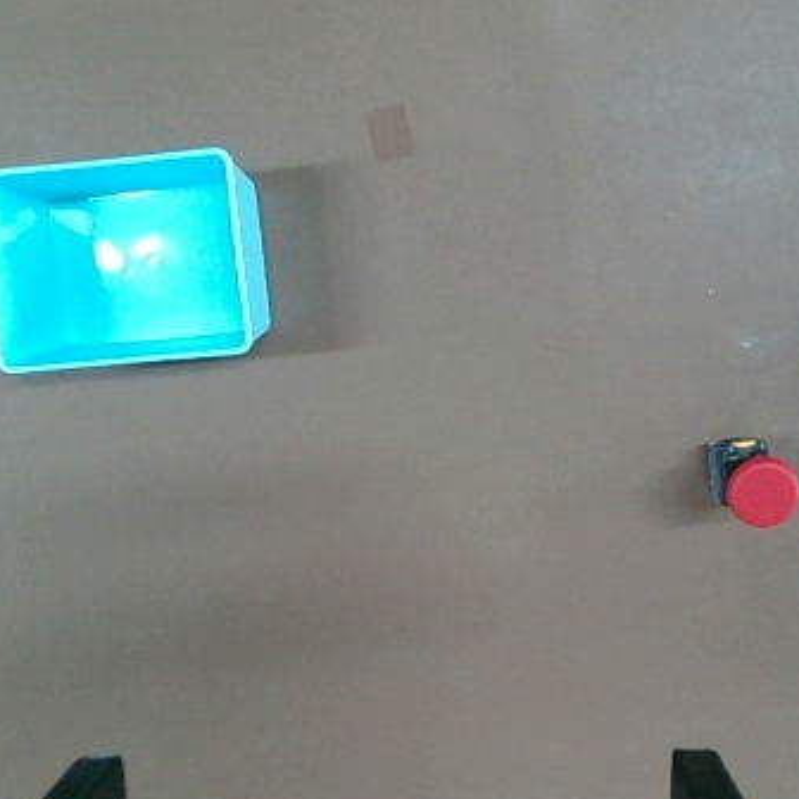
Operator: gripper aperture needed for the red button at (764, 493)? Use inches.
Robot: Roughly 1.5 inches
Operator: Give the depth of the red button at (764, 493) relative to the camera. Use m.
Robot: Roughly 0.498 meters
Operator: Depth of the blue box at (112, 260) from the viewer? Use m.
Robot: Roughly 0.563 meters
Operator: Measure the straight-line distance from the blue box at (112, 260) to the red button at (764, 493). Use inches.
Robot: Roughly 16.0 inches
